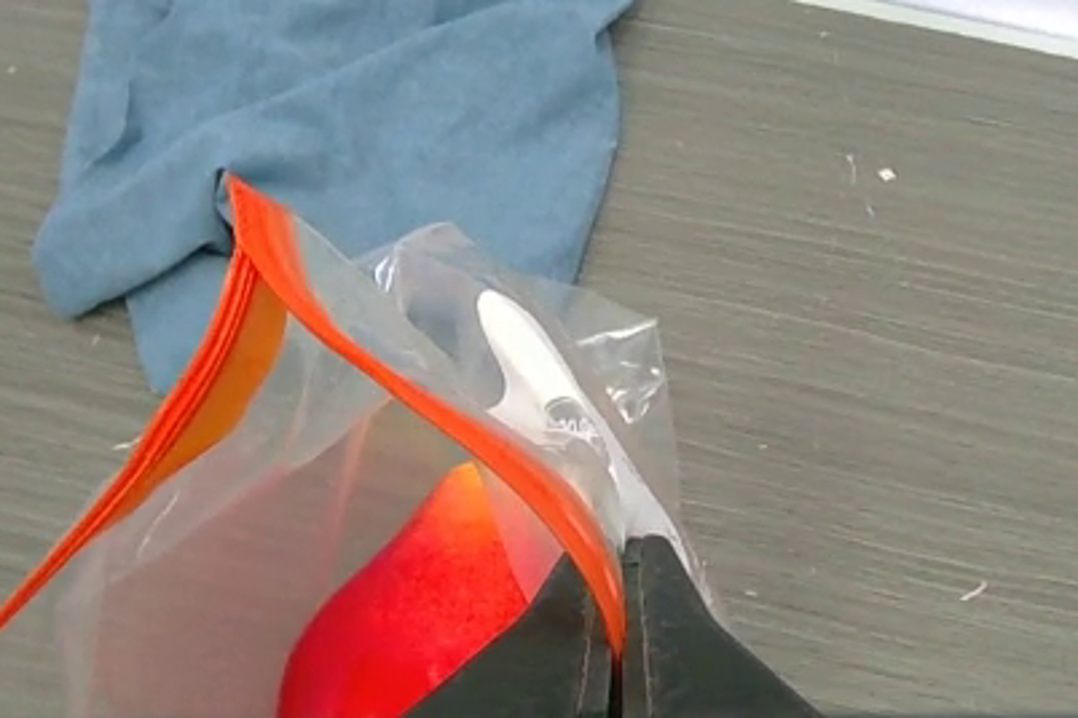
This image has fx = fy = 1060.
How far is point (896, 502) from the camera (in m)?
0.43
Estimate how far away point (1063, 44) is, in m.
0.56
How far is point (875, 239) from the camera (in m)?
0.49
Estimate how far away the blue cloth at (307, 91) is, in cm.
50.9
